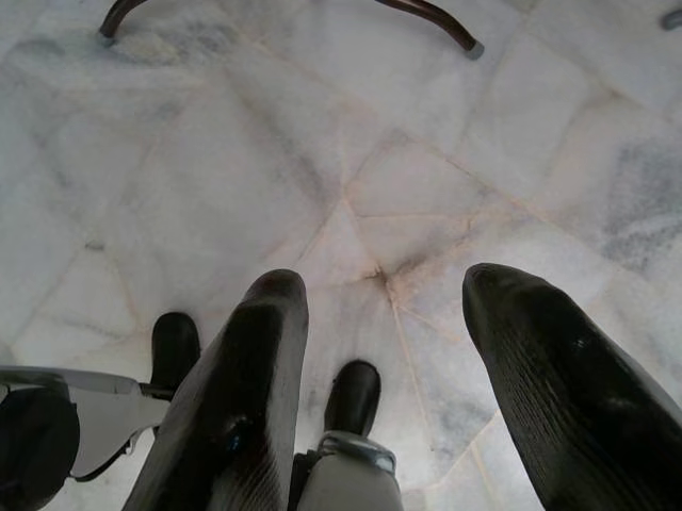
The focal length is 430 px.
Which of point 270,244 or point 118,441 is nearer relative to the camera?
point 118,441

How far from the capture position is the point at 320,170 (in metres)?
0.704

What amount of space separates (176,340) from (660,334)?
28.56 inches

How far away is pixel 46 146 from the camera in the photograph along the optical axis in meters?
0.725

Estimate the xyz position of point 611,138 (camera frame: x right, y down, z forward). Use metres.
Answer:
(0.441, -0.184, 0.697)

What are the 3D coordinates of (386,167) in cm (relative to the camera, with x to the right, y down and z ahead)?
(7.5, -13.7, 70.2)

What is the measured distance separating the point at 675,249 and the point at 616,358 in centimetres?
76.9

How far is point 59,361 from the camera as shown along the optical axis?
67.3cm

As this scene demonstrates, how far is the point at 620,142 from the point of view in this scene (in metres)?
0.695

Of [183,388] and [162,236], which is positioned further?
[162,236]

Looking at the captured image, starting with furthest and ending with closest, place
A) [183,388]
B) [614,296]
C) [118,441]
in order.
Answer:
[614,296], [118,441], [183,388]

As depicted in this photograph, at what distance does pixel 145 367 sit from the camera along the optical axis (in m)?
0.668

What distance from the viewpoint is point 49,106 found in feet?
2.413

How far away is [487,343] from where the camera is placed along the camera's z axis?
90mm

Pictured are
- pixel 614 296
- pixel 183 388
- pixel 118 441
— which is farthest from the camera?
pixel 614 296

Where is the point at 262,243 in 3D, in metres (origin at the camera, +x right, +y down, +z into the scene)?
(-0.124, -0.013, 0.690)

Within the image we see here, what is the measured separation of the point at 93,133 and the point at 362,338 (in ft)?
1.852

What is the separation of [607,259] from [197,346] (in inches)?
25.50

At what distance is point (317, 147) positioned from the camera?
2.330 ft

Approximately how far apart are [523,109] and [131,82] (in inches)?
26.14

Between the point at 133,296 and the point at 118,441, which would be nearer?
the point at 118,441

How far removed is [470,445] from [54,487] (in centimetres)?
52.3

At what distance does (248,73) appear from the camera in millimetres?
731
